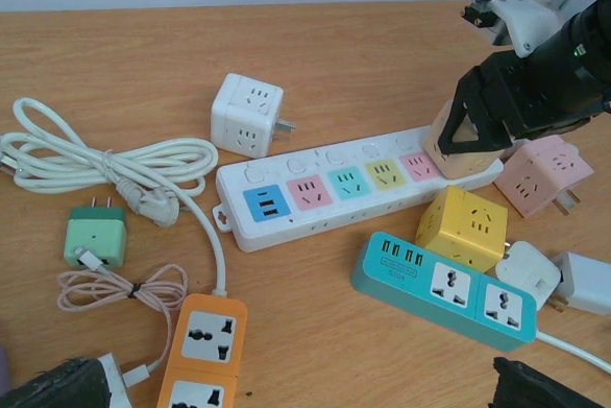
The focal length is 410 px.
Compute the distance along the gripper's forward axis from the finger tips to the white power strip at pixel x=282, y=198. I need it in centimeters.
27.0 cm

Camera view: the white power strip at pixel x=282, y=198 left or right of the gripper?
Left

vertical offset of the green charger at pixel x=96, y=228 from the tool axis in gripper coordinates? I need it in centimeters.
6.0 cm down

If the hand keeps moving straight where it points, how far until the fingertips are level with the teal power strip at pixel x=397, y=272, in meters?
0.228 m

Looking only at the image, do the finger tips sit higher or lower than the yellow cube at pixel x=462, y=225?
Lower

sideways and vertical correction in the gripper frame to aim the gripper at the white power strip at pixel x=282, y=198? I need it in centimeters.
1.5 cm to the left / 5.5 cm down

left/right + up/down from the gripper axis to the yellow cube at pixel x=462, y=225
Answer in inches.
5.5 in to the right / 2.8 in down

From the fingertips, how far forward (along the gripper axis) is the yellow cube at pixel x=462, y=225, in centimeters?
24.8 cm

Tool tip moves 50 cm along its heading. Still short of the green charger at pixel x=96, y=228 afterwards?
No

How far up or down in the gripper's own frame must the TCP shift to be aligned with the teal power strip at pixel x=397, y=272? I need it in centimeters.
10.5 cm down

